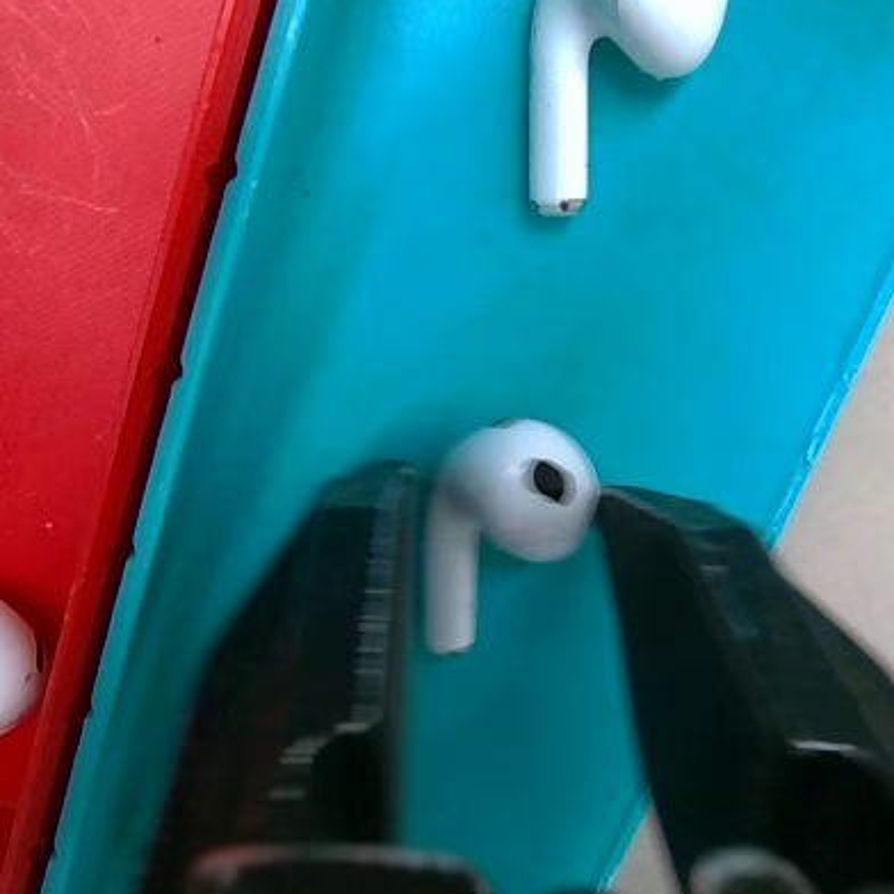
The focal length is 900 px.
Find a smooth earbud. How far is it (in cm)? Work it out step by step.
Position in the image: (500, 507)
Edges: (425, 579), (575, 443)
Size in the image = sqrt((575 - 425)**2 + (579 - 443)**2) = 202 px
Real size ~ 2.2 cm
Distance from the camera = focal length * real size / size in the image = 900 * 2.2 / 202 = 9.8 cm
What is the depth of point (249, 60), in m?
0.067
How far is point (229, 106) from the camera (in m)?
0.067
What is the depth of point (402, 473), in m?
0.091
